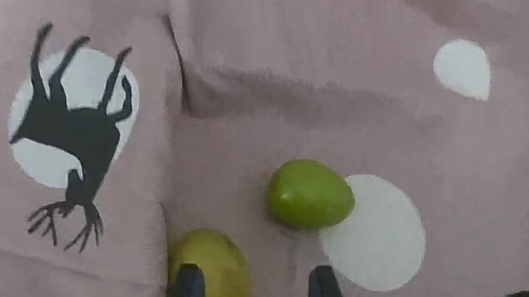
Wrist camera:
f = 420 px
Operator: To correct an aim that landed on the yellowish-green fruit at (222, 264) when the green fruit at (305, 193) was the target, which way in the image should it move, left or right?
Robot: right
Operator: Measuring in pixels up from the bottom edge of the photo, is the yellowish-green fruit at (222, 264) at a greater height than the green fruit at (305, 193)?
Robot: no
Operator: Knock the green fruit at (305, 193) into the yellowish-green fruit at (222, 264): which way does the yellowish-green fruit at (222, 264) go on camera, left or right?
Robot: left
Operator: If you index the photo as a matrix with rows counted from the top, does the green fruit at (305, 193) sit in a later row than the yellowish-green fruit at (222, 264)?
Robot: no
